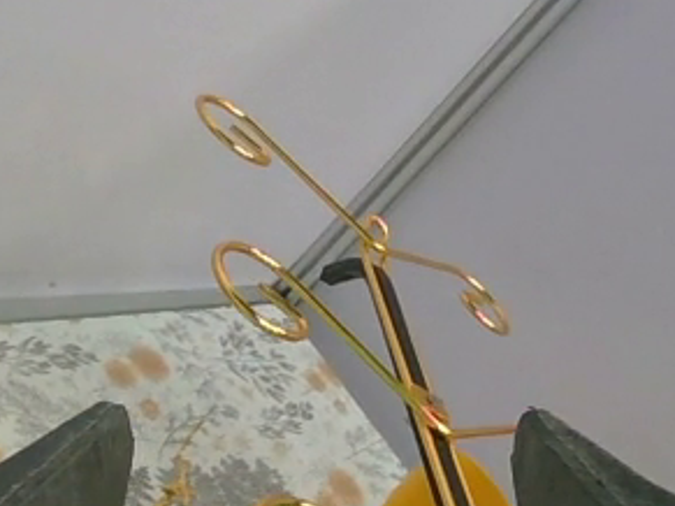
Operator: How far from the camera would you say point (96, 277) is? Use centimetres. Answer in JSON.
Robot: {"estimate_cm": 80.4}
Operator: How far from the camera would you say point (342, 156) is? Use centimetres. Answer in JSON.
Robot: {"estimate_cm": 92.5}
Operator: How far from the camera would you say point (84, 223) is? Use centimetres. Answer in JSON.
Robot: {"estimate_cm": 72.4}
Operator: How far from the camera would you say point (270, 177) is? Use centimetres. Answer in JSON.
Robot: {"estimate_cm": 85.8}
Operator: How far from the camera would you say point (488, 242) is? Use centimetres. Answer in JSON.
Robot: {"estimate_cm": 96.8}
